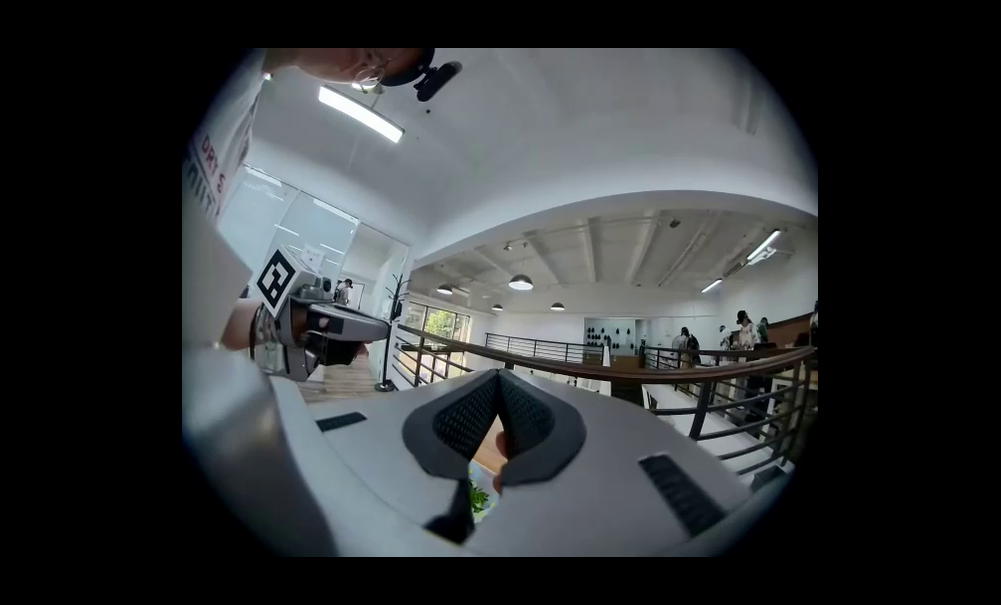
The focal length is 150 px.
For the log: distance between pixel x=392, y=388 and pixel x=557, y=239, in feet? 16
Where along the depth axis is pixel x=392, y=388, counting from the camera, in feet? 6
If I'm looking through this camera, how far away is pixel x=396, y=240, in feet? 7
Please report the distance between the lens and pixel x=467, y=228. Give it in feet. 6
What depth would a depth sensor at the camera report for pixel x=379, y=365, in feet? 6
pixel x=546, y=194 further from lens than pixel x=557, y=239 no
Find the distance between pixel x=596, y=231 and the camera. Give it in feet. 11
